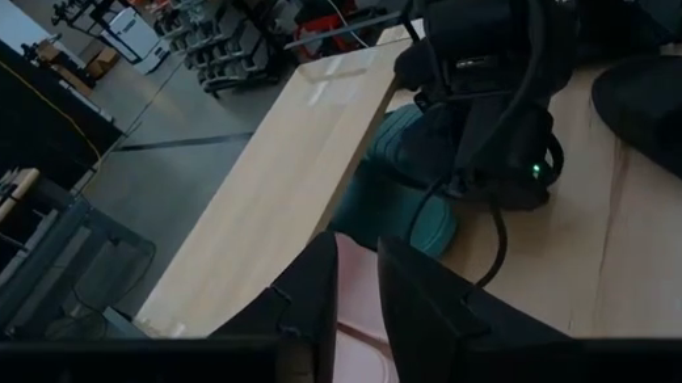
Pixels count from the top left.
The surface at column 198, row 118 and the surface at column 386, row 352: which one is nearer to the camera? The surface at column 386, row 352.
distance from camera to the surface at column 445, row 286? About 0.08 m.
how far the surface at column 445, row 286 from the surface at column 8, row 144 About 4.53 m.
Which sits further from the lens, the surface at column 324, row 41 or the surface at column 283, row 0? The surface at column 283, row 0.
